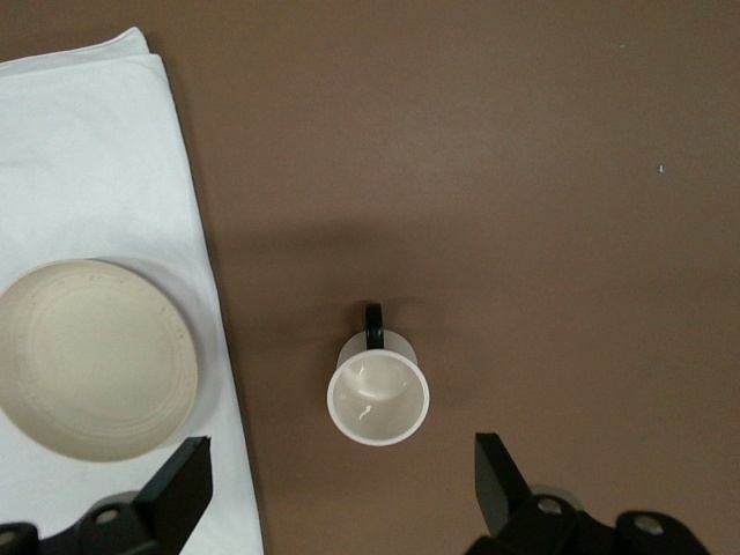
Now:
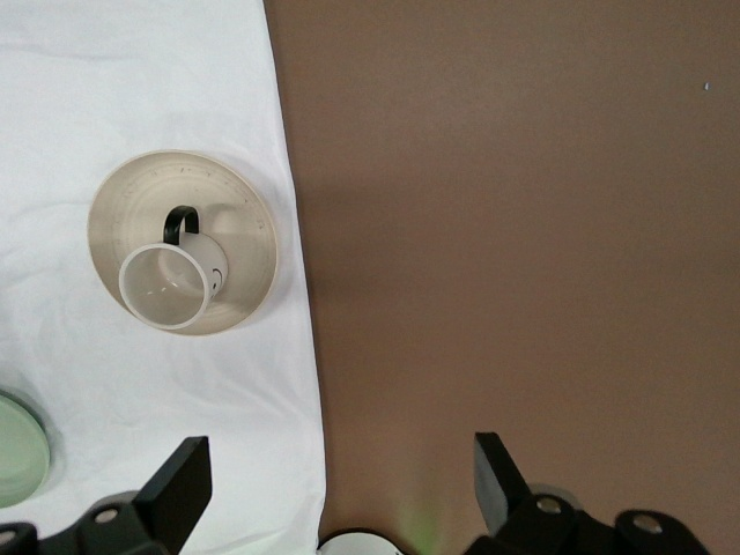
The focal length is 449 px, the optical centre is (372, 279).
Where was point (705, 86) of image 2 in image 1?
[659, 167]
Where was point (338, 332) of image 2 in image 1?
[276, 448]
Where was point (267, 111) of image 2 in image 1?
[183, 212]
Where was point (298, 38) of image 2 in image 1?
[214, 135]
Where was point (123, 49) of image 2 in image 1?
[25, 154]
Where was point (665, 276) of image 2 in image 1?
[642, 372]
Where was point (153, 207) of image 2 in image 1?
[61, 319]
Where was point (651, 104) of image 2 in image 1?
[604, 188]
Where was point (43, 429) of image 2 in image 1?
out of view
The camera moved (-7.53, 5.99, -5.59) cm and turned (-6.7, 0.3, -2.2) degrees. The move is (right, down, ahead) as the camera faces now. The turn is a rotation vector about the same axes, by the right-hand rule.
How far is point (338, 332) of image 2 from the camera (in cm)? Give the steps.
In image 1: (276, 448)
Lens distortion: small
With the camera's turn undone = (276, 448) rotated by (6.7, -0.3, 2.2) degrees = (272, 387)
Shift in x = 272 − 338 = -66 px
Pixels from centre = 272 − 372 = -100 px
Depth = (focal length × move right − pixels from centre × move ahead) ÷ shift = (449 × (-7.53) − (-100) × (-5.59)) ÷ (-66) = (-3380.97 − 559) ÷ (-66) = -3939.97 ÷ (-66) = 59.7 cm
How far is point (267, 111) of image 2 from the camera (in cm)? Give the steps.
In image 1: (183, 212)
Lens distortion: small
With the camera's turn undone = (183, 212) rotated by (6.7, -0.3, 2.2) degrees = (179, 149)
Shift in x = 179 − 267 = -88 px
Pixels from centre = 179 − 372 = -193 px
Depth = (focal length × move right − pixels from centre × move ahead) ÷ shift = (449 × (-7.53) − (-193) × (-5.59)) ÷ (-88) = (-3380.97 − 1078.87) ÷ (-88) = -4459.84 ÷ (-88) = 50.7 cm
